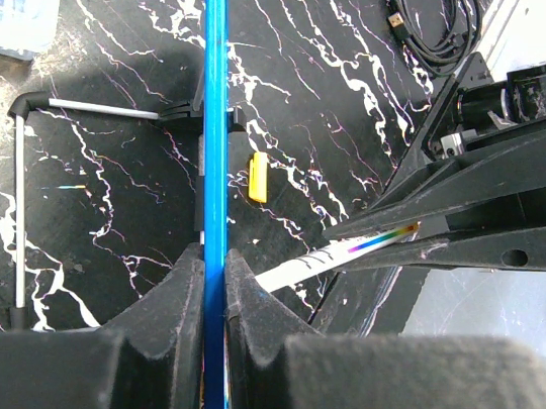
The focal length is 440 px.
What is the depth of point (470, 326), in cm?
56.6
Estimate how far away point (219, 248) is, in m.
0.123
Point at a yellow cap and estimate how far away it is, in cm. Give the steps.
Position in the image: (257, 178)
Endpoints: (257, 151), (257, 202)
Span in pixels = 202 - 151 = 51 px
True span ≈ 4.3 cm
Distance from the camera = focal length · true span / span in pixels = 440 · 4.3 / 51 = 37.1 cm
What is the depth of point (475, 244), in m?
0.191
